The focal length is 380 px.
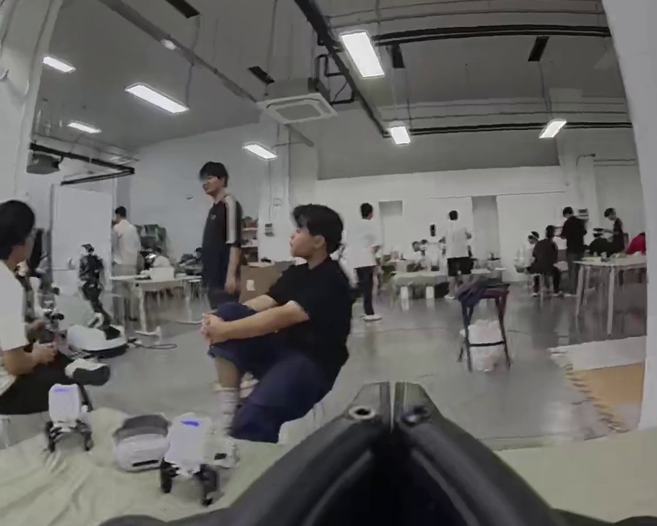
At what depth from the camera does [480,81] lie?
314.87 inches

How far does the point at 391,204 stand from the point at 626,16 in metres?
7.25

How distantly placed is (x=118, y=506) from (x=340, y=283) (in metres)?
1.20

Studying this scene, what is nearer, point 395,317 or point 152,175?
point 395,317

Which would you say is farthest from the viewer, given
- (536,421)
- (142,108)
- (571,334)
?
(142,108)

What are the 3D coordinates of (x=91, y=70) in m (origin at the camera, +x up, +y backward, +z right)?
(4.108, -6.934, -5.568)

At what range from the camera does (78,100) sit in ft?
26.50

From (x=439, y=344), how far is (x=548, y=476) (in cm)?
329.6

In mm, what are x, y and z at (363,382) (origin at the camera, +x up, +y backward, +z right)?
(-947, -2915, 256)

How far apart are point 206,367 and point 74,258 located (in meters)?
1.87

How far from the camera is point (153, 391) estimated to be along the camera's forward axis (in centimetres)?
274.5

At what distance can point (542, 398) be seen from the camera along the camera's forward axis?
6.928 ft

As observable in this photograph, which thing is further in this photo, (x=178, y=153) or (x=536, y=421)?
(x=178, y=153)

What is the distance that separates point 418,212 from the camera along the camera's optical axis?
803.6 centimetres

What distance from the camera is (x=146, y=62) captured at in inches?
274.91

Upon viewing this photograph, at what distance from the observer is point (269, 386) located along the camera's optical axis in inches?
52.92

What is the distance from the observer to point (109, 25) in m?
5.52

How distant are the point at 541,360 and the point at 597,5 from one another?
625.5 centimetres

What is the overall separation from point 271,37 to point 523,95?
6.49 m

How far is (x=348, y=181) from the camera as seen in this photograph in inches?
331.99

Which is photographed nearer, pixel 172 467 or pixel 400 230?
pixel 172 467

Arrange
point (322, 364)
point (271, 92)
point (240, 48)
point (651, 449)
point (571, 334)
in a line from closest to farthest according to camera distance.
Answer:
point (651, 449) < point (322, 364) < point (571, 334) < point (271, 92) < point (240, 48)

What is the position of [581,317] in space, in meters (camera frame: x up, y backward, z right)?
(-0.782, -4.178, 3.232)
